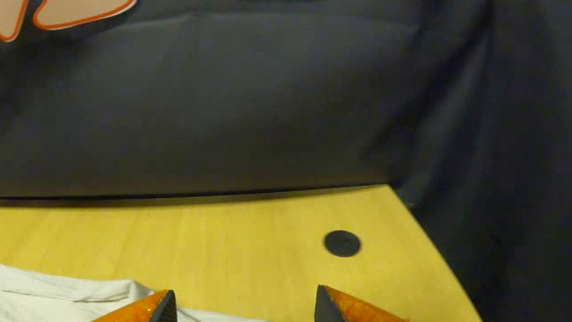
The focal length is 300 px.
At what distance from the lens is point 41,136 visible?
0.330 metres

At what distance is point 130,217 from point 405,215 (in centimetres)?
45.0

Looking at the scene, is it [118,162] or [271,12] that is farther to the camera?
[118,162]

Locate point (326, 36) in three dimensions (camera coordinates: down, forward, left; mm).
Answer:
(-195, 363, -62)

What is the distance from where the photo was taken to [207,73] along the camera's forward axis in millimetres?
354

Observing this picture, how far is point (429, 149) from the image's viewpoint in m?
0.496

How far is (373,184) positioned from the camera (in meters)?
0.513

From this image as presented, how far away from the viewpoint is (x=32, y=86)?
0.287 metres

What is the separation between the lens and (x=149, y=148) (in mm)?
385

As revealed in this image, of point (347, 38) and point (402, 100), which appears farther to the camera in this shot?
point (402, 100)

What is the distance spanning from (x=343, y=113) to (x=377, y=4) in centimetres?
20.2

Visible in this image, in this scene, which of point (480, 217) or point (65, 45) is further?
point (480, 217)

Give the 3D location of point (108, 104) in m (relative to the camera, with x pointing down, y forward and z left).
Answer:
(-0.094, 0.339, 0.243)

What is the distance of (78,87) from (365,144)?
0.449 m

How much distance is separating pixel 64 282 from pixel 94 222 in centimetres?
14.3

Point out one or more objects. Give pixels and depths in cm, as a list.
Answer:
- trousers (27,301): 21.3 cm
- black cloth wall (206,104): 37.3 cm

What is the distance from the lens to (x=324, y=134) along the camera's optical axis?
43.3 centimetres

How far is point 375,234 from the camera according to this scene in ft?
1.305
